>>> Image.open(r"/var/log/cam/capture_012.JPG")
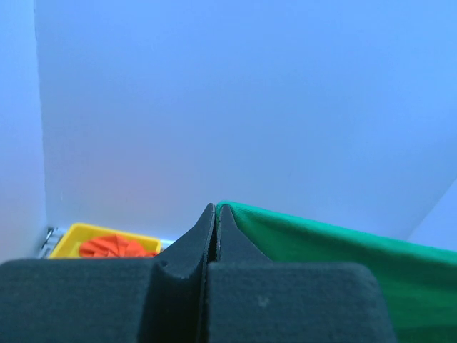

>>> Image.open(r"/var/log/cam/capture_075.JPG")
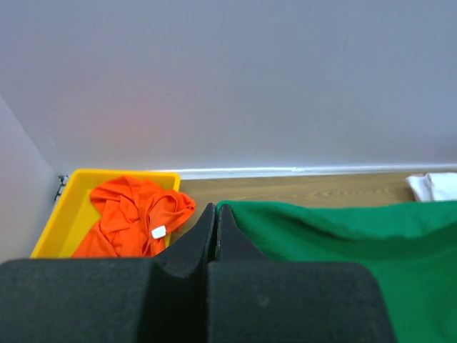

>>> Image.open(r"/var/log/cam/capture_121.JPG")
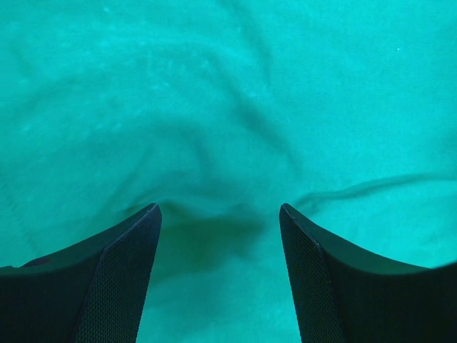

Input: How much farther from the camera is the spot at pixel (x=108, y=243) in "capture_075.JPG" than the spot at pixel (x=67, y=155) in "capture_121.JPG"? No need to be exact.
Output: 42 centimeters.
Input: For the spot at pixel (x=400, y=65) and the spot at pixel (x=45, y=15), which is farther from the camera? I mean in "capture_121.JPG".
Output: The spot at pixel (x=400, y=65).
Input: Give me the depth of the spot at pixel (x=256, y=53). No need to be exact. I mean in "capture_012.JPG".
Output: Approx. 64 centimeters.
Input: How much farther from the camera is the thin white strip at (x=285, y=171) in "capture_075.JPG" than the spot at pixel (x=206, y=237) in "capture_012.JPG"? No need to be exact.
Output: 64 centimeters.
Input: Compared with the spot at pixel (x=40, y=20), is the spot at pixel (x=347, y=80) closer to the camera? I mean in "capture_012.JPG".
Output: No.
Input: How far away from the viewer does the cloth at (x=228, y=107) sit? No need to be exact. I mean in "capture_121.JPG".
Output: Approx. 16 centimeters.
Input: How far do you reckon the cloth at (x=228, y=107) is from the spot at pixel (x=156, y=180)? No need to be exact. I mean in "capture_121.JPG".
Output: Approx. 6 centimeters.
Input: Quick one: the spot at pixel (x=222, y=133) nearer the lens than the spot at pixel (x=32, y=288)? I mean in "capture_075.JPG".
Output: No.
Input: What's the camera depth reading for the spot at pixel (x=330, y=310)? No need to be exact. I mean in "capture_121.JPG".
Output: Approx. 7 centimeters.
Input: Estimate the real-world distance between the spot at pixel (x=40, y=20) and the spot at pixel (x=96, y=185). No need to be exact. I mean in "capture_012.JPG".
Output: Approx. 40 centimeters.
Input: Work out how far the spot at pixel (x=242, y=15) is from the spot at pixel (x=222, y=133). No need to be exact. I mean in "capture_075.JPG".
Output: Approx. 26 centimeters.
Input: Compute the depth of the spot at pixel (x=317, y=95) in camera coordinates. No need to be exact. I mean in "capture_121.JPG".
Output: Approx. 18 centimeters.
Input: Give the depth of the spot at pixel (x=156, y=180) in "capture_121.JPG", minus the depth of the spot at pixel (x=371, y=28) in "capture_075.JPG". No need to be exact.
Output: -33 centimeters.
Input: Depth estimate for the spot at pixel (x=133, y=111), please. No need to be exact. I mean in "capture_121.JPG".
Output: Approx. 15 centimeters.
